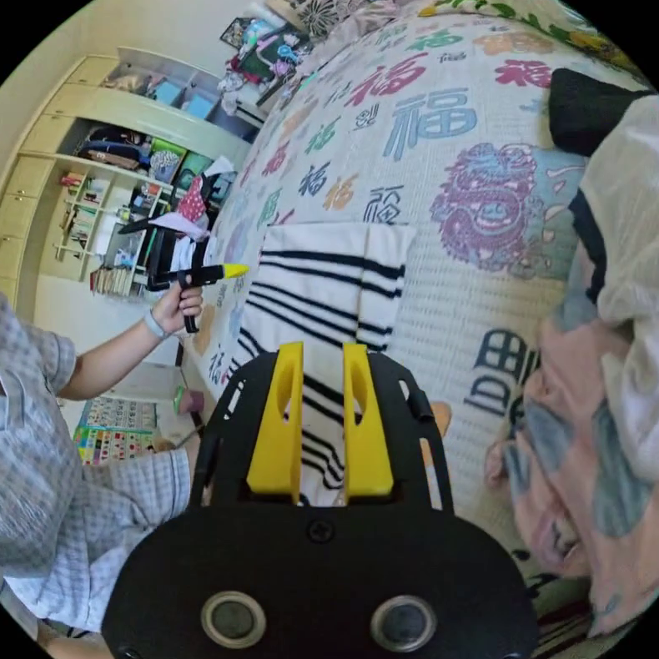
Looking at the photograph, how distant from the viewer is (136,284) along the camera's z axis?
1880 millimetres

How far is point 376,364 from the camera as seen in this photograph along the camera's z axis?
0.333ft

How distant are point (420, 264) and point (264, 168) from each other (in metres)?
0.649

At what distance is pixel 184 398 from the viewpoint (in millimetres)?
1737

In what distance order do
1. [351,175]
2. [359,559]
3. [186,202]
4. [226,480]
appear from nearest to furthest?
[359,559] → [226,480] → [351,175] → [186,202]

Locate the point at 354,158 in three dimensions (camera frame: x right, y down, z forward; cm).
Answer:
(4.0, -26.7, 31.4)

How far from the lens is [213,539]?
0.117 ft

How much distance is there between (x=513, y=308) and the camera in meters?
0.149

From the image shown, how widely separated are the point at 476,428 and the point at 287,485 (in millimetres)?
160

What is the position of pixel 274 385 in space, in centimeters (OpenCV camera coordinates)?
(-2.2, 2.2, 9.0)

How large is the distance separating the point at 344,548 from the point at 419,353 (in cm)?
17.7

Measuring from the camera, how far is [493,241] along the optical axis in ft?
0.542

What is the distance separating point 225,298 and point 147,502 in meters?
0.515

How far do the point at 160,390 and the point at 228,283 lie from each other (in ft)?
7.183

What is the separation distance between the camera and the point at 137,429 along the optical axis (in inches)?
52.73

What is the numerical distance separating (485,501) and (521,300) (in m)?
0.157

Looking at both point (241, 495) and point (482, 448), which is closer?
point (241, 495)

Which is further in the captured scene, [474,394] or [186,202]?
[186,202]

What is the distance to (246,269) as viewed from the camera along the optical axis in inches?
19.01

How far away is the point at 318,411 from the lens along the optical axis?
24.5 cm

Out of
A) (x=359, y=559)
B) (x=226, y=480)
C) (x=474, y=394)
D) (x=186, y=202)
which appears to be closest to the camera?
(x=359, y=559)

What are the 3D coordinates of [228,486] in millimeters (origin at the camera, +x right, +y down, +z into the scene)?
(-28, 43, 53)

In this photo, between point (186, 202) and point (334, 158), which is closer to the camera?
point (334, 158)
